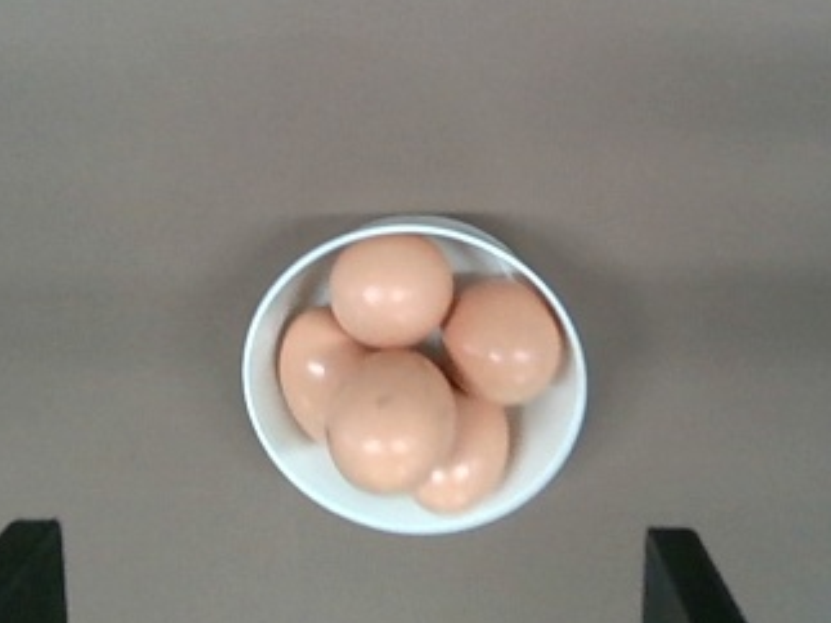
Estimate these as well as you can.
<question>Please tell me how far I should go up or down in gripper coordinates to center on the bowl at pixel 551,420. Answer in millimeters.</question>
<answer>You'd move 46mm down.</answer>
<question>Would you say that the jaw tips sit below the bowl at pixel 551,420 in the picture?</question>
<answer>Yes.</answer>
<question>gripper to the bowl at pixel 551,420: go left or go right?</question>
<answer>From what I can see, right.</answer>
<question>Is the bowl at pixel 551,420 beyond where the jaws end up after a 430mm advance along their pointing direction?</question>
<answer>No</answer>
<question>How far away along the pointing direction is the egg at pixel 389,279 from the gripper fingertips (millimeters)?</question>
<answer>Approx. 165mm.</answer>
